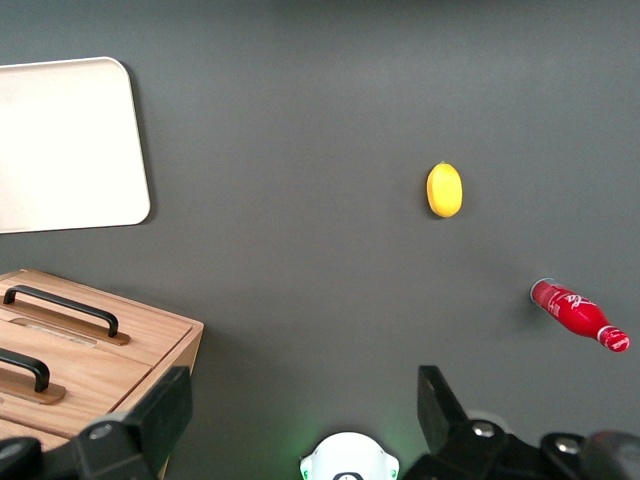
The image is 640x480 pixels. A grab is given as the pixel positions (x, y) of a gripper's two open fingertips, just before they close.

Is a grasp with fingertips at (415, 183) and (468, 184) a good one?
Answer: Yes

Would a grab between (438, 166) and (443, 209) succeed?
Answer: No

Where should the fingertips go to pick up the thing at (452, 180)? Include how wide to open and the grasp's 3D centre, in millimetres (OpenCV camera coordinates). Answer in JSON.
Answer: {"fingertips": [[419, 191], [463, 191]], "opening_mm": 71, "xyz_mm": [187, -78, 615]}

